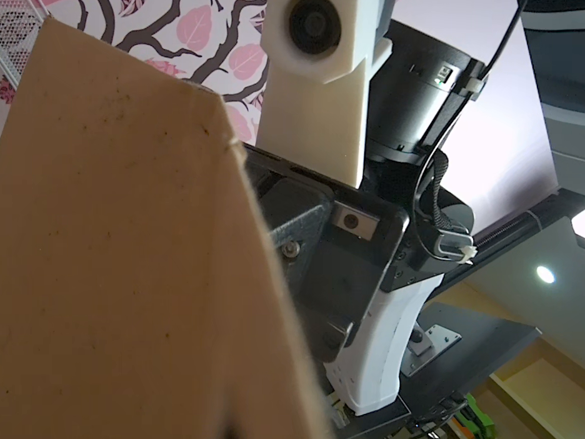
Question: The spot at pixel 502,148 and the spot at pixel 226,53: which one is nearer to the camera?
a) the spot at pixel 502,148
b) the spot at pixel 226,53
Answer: b

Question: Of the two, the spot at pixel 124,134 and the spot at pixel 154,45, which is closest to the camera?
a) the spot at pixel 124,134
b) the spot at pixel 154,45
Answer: a

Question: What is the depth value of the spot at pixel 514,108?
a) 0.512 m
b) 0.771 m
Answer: b

